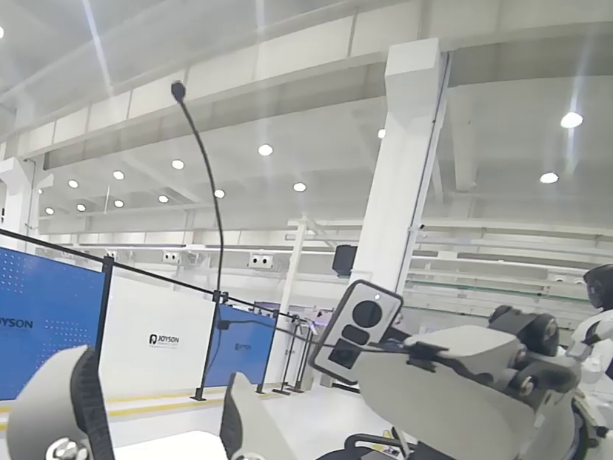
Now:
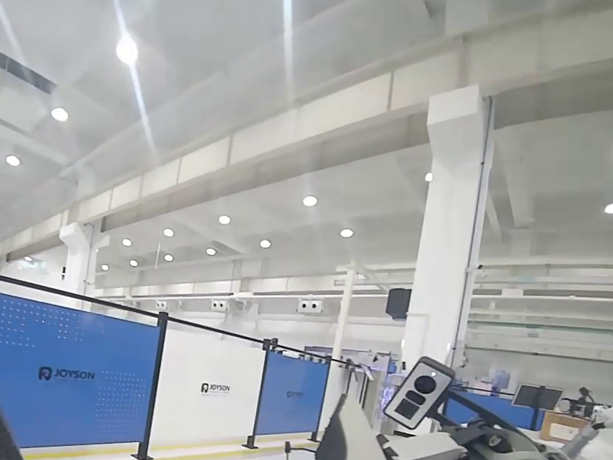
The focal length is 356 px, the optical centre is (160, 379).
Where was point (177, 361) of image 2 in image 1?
[124, 310]
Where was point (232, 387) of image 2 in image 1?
[180, 339]
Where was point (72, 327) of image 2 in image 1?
[11, 271]
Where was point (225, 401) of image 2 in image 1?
[174, 353]
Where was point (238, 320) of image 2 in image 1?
[189, 273]
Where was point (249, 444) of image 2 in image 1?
[197, 396]
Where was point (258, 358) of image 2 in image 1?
[208, 309]
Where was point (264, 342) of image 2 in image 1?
[215, 293]
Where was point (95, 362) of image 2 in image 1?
[36, 311]
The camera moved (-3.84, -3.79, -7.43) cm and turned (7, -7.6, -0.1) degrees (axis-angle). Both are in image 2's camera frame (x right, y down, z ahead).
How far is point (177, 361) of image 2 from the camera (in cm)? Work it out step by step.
In image 1: (124, 310)
Lens distortion: small
Without the rotation = (124, 310) rotated by (-7, 7.6, 0.1) degrees = (172, 355)
Disparity in y = 355 - 361 = -6 px, too small to triangulate
Depth by eye ≈ 288.9 cm
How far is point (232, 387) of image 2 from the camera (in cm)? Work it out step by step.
In image 1: (180, 339)
Lens distortion: small
Without the rotation = (180, 339) rotated by (-7, 7.6, 0.1) degrees = (228, 383)
Disparity in x = 228 - 232 = -4 px, too small to triangulate
Depth by eye ≈ 336.5 cm
